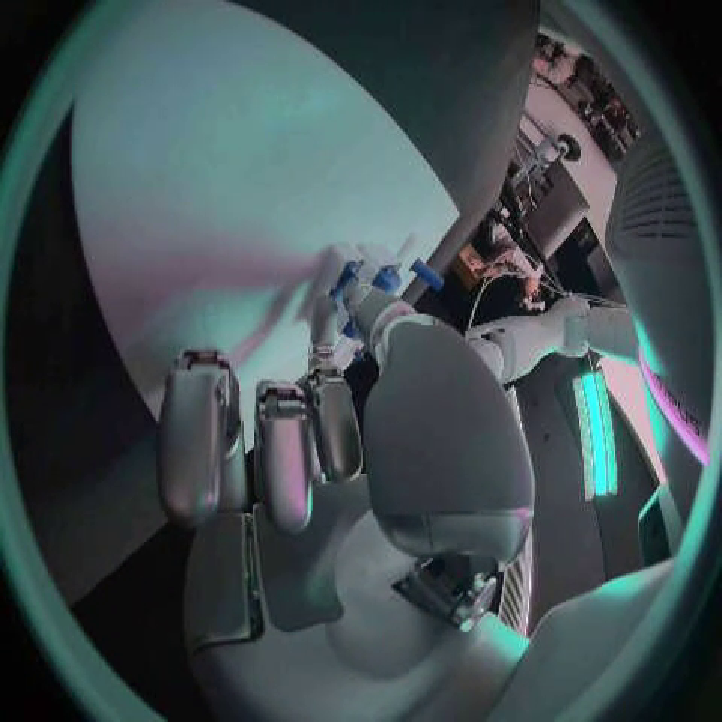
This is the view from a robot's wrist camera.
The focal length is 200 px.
is the spot at pixel (x=298, y=173) nearer to camera compared to the spot at pixel (x=294, y=301) Answer: yep
Can you tell how far the spot at pixel (x=325, y=271) is from the camera? I need it in metres. Answer: 0.126 m
Could you check which is nearer to the camera, the spot at pixel (x=276, y=209) or the spot at pixel (x=262, y=354)? Answer: the spot at pixel (x=276, y=209)
From this vantage point, how far off is the spot at pixel (x=433, y=182)? I need it in metres. Answer: 0.143 m
In this image, is the spot at pixel (x=325, y=257) over 0.05 m away from the camera? Answer: yep
What's the distance between the spot at pixel (x=298, y=173) and the spot at pixel (x=433, y=182)? I need it in metres. Answer: 0.138 m
